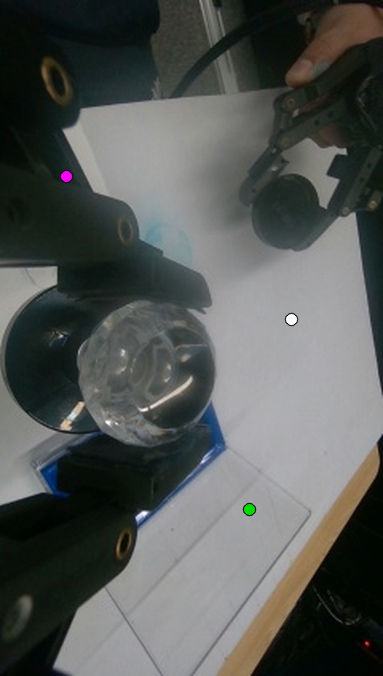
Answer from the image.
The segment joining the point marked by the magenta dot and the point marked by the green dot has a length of 10.3 inches.
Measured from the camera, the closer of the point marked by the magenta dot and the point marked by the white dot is the point marked by the magenta dot.
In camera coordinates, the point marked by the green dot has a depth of 10.3 inches.
